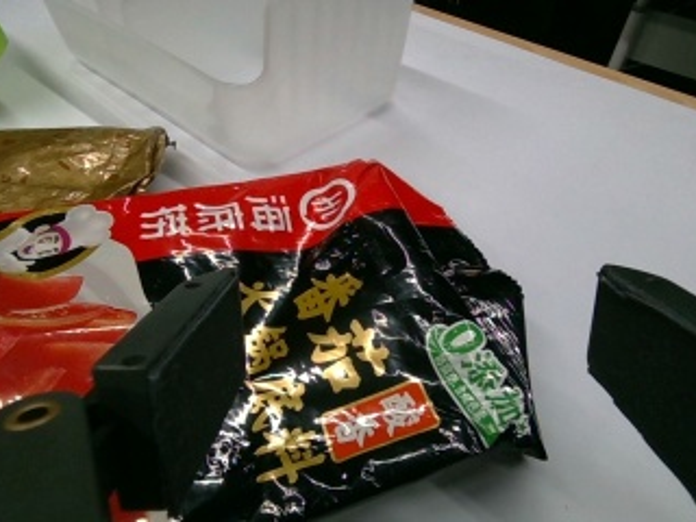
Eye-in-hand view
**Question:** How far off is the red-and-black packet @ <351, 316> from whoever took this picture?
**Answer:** 0.157 meters

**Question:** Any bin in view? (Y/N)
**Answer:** Y

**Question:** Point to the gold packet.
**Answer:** <35, 168>

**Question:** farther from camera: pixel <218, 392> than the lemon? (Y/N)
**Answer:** can't see any lemon

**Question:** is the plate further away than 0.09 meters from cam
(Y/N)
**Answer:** not in frame

